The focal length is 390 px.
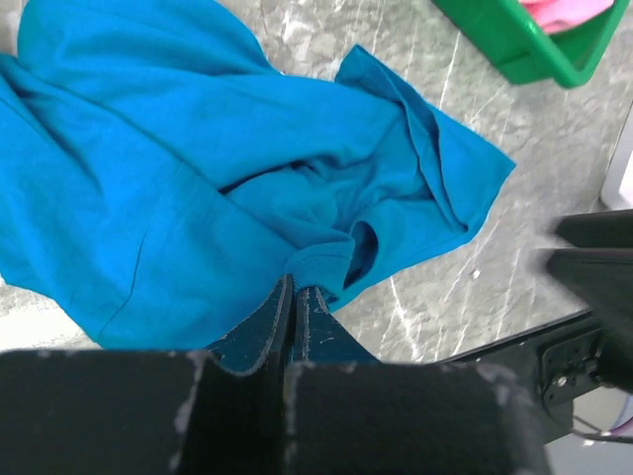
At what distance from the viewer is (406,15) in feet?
1.013

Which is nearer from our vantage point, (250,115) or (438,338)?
(250,115)

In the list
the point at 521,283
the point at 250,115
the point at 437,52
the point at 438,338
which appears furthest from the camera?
the point at 521,283

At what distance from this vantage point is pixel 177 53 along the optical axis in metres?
0.215

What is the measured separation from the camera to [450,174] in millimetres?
298

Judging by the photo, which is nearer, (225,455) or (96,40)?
(225,455)

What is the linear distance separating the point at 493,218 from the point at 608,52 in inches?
8.86

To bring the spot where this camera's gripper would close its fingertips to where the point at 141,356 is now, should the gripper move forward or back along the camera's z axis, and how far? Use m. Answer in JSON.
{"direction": "back", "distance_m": 0.115}

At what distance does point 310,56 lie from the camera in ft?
0.930

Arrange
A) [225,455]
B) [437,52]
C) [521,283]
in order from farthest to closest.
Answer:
1. [521,283]
2. [437,52]
3. [225,455]

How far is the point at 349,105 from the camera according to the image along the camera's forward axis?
267 millimetres

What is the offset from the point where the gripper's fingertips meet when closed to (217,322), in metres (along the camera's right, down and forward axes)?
(-0.052, 0.031, 0.079)

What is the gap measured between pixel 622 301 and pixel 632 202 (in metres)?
0.305

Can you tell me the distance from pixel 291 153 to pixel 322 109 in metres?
0.040

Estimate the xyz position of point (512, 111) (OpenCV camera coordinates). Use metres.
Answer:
(0.185, -0.120, 0.358)

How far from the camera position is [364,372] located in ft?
0.108

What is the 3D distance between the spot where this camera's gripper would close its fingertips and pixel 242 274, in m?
0.091

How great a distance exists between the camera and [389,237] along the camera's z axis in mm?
275

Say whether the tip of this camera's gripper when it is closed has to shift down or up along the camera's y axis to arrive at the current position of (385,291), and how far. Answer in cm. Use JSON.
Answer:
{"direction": "down", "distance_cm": 2.6}

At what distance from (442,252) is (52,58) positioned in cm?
28.6

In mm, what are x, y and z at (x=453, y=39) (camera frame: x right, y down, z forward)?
(118, -171, 327)

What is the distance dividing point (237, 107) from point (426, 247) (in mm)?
173

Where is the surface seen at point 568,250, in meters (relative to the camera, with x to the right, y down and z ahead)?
(0.122, 0.005, 0.184)

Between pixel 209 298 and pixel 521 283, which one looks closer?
pixel 209 298

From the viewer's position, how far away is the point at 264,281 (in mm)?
232

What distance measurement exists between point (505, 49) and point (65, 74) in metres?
0.315

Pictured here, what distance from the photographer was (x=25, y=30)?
0.197 meters
